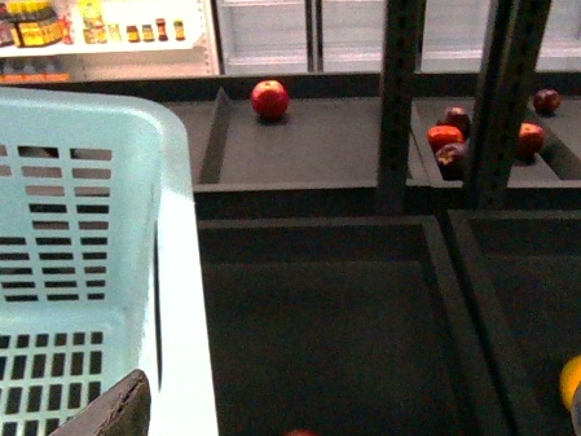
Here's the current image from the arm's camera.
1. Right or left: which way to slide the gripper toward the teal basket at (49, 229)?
Left
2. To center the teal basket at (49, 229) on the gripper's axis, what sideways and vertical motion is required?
Left: 0.197 m / down: 0.081 m
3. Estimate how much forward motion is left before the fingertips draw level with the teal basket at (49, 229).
Roughly 0.251 m
